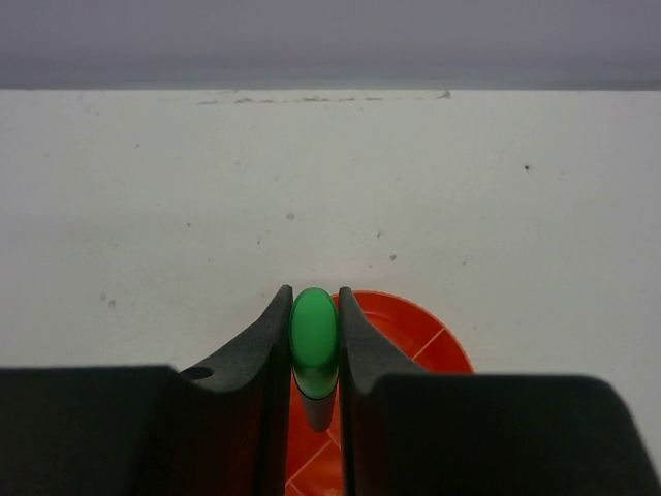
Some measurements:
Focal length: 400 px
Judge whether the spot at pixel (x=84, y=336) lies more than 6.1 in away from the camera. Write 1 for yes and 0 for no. 1
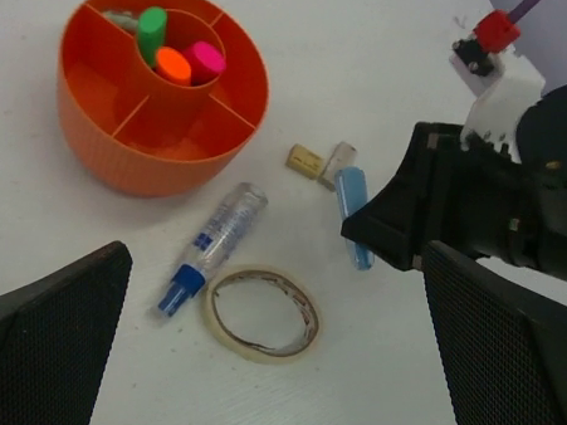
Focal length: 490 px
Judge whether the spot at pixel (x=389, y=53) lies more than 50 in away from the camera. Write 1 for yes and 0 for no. 0
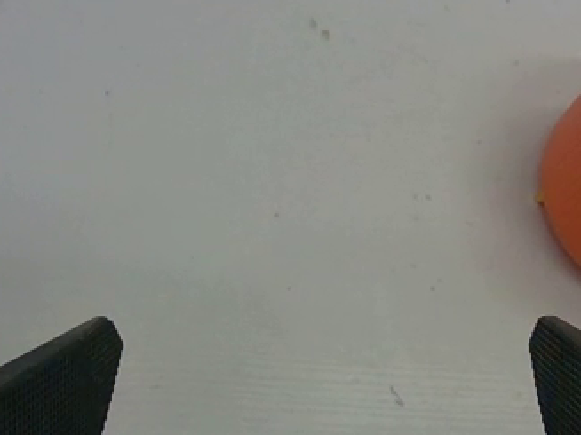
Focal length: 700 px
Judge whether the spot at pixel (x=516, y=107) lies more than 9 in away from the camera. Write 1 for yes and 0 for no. 1
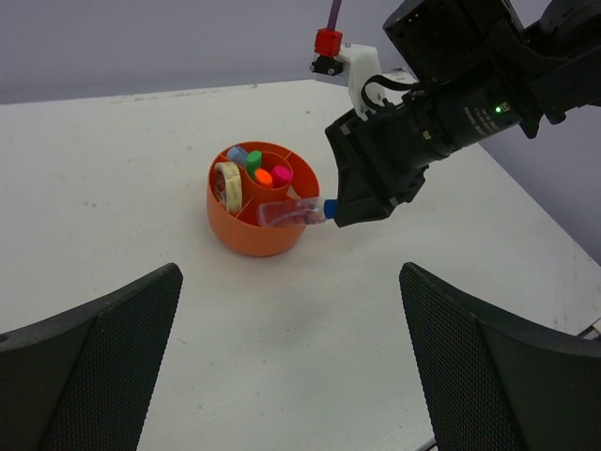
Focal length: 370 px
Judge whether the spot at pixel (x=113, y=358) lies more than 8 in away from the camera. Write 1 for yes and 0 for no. 0
